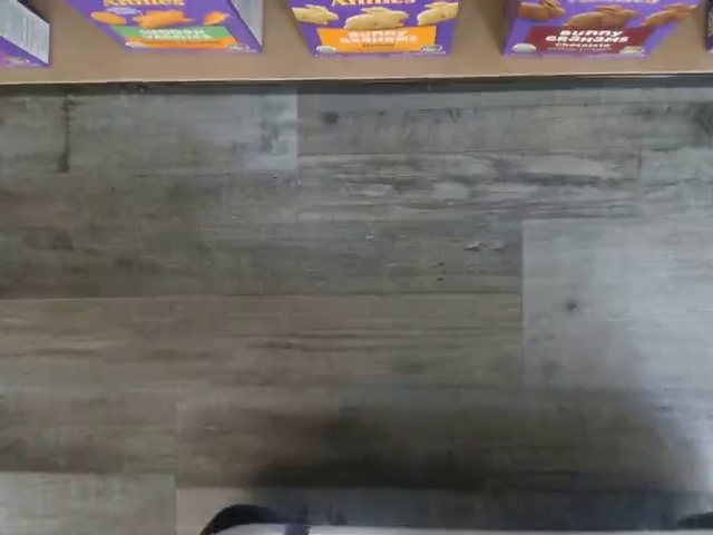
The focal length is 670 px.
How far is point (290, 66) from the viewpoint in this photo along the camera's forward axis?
0.68 meters

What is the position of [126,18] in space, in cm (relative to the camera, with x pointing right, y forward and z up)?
(-20.8, 58.8, 22.7)

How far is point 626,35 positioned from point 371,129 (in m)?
0.28

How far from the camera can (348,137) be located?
0.75 m

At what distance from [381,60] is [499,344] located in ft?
1.07

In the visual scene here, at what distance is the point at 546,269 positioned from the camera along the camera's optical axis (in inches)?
28.88

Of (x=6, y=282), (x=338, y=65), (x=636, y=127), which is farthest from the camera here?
(x=6, y=282)

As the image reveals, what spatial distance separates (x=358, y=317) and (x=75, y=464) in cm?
36.5

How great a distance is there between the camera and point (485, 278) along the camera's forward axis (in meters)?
0.74

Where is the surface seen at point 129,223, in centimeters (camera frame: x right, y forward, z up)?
(-26.9, 76.6, 6.4)

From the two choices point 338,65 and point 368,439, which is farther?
point 368,439

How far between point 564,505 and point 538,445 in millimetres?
70

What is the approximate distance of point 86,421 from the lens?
77.0 cm

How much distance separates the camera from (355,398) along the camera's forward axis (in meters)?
0.75

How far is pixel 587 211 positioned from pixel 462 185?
0.449 ft

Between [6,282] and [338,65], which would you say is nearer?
[338,65]

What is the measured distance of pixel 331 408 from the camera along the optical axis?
2.461 feet

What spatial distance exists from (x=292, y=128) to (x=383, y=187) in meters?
0.12

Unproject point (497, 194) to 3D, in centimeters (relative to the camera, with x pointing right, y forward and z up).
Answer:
(14.4, 73.7, 9.3)

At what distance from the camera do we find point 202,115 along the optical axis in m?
0.76

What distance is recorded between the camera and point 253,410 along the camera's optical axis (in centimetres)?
75.6

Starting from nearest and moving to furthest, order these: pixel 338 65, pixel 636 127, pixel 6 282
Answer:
pixel 338 65 → pixel 636 127 → pixel 6 282

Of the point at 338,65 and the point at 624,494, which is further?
the point at 624,494
